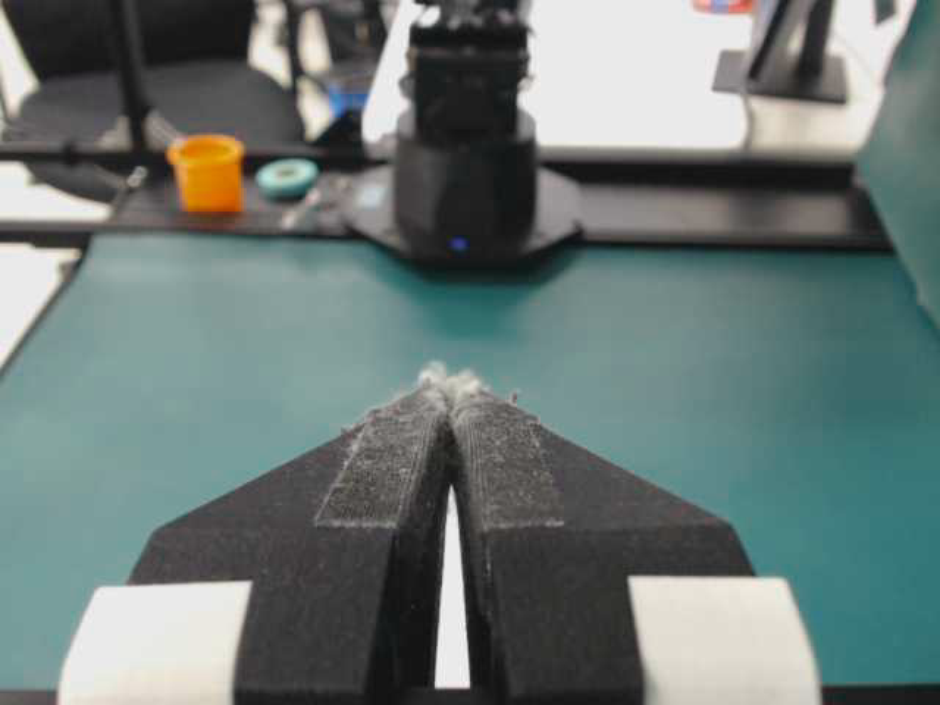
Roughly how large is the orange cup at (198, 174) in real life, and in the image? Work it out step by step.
True size ≈ 5.8 cm
Opposite edges: (175, 174), (241, 174)
Size in pixels = 241 - 175 = 66 px
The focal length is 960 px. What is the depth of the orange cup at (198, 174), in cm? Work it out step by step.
Depth = focal length * true size / size in pixels = 960 * 5.8 / 66 = 84.4 cm
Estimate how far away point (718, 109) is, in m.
1.16
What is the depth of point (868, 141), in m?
0.94
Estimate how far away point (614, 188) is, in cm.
94.6
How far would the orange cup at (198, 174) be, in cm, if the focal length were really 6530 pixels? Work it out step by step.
Depth = focal length * true size / size in pixels = 6530 * 5.8 / 66 = 573.8 cm
